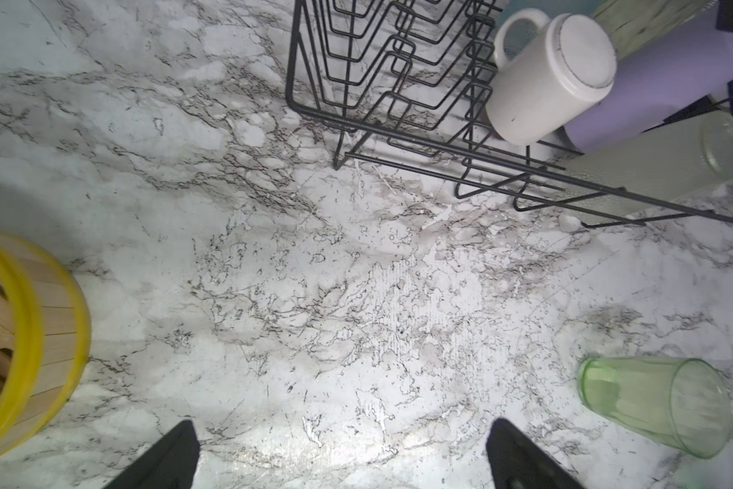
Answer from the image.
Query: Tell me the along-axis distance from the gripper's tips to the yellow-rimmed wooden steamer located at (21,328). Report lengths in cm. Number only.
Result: 8.3
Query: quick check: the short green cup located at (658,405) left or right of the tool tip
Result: right
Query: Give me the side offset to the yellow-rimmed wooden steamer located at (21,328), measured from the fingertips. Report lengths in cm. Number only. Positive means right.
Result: -19.3
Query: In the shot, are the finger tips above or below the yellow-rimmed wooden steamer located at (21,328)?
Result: below
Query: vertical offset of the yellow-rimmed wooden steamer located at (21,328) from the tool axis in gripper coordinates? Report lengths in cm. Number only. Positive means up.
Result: -2.4
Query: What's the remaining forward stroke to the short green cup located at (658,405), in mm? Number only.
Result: 122
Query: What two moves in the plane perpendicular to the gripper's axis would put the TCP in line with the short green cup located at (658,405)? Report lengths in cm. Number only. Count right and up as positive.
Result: (29.2, -13.6)
